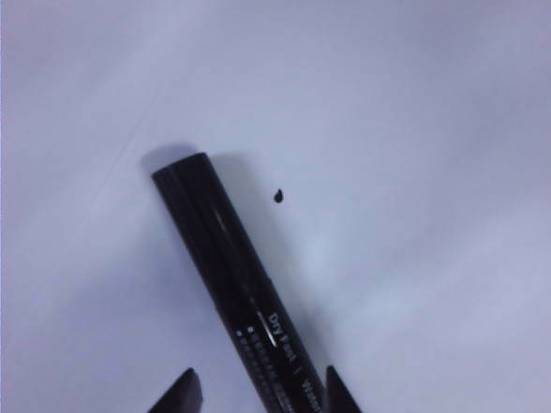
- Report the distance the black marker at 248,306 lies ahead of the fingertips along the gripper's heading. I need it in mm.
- 17 mm
